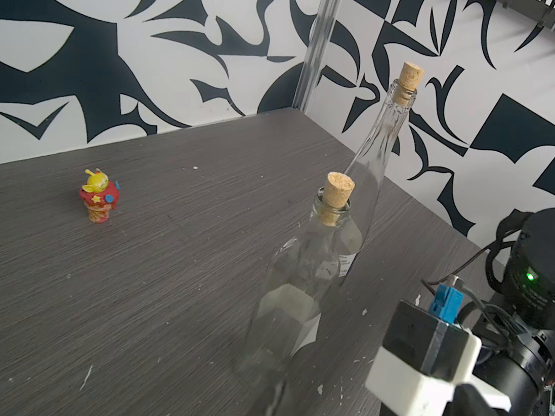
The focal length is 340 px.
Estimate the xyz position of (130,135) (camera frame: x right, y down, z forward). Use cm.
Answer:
(-25.6, -12.7, 71.3)

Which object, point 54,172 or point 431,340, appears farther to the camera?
point 54,172

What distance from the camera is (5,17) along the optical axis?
0.51 metres

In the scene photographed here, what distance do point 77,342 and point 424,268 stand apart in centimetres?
52.3

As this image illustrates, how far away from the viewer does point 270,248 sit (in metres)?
0.57

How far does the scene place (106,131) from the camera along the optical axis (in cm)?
67.8

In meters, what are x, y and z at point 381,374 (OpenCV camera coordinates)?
(0.050, 0.074, 0.154)

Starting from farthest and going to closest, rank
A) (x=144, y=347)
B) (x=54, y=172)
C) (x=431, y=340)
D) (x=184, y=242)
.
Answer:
1. (x=54, y=172)
2. (x=184, y=242)
3. (x=144, y=347)
4. (x=431, y=340)

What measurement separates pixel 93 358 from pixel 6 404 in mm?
64

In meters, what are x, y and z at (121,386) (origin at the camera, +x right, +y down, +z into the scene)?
(-0.148, 0.168, 0.394)

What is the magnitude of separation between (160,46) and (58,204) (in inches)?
11.60

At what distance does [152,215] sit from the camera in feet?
1.86

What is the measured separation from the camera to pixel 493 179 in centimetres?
70.5

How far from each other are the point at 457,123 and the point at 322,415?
64.3 centimetres

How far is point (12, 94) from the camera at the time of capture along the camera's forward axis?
0.56 meters

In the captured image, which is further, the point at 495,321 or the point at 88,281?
the point at 88,281

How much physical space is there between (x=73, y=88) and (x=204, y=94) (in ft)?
0.77

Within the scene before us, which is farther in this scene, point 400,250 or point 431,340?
point 400,250

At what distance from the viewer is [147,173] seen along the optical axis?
63.2cm

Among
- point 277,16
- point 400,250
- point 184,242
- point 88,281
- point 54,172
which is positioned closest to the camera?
point 88,281

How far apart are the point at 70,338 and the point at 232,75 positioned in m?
0.56

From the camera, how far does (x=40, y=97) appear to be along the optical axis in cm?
58.5

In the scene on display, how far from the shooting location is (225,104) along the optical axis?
2.718 feet
